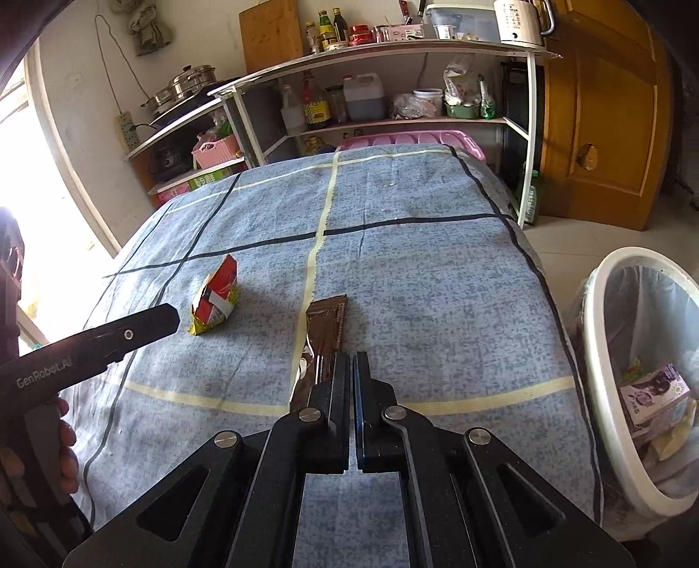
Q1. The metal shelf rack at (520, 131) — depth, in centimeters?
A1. approximately 69.3 centimeters

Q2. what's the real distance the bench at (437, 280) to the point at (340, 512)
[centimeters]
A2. approximately 14.6 centimeters

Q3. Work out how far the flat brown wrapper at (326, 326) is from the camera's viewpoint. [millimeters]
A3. approximately 160 millimeters

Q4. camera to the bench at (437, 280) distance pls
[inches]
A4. approximately 6.6 inches

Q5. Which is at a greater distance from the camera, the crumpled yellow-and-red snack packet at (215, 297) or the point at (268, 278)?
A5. the point at (268, 278)

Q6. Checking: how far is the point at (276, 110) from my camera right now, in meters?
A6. approximately 0.990 meters

